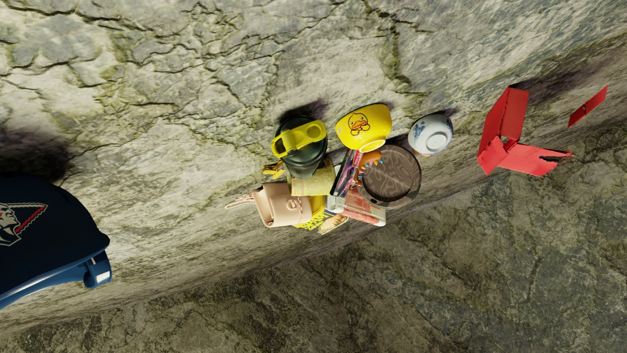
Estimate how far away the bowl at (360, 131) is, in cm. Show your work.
Edge pixels: (334, 128), (391, 128)
Real span across the view ≈ 11.7 cm
Apparent span = 391 − 334 = 57 px
Focal length ≈ 450 px
Distance = focal length × real span ÷ apparent span = 450 × 11.7 ÷ 57 = 92.4 cm
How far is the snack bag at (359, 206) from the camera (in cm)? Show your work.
Edge pixels: (326, 196), (385, 215)
Real span across the view ≈ 17.7 cm
Apparent span = √((385 − 326)² + (215 − 196)²) = 62 px
Distance = focal length × real span ÷ apparent span = 450 × 17.7 ÷ 62 = 128.5 cm
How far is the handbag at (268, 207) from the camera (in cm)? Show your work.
Edge pixels: (225, 207), (310, 203)
Real span across the view ≈ 23.5 cm
Apparent span = √((310 − 225)² + (207 − 203)²) = 85 px
Distance = focal length × real span ÷ apparent span = 450 × 23.5 ÷ 85 = 124.4 cm
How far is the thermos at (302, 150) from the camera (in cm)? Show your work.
Edge pixels: (299, 115), (299, 178)
Real span across the view ≈ 12.2 cm
Apparent span = 178 − 115 = 63 px
Distance = focal length × real span ÷ apparent span = 450 × 12.2 ÷ 63 = 87.1 cm
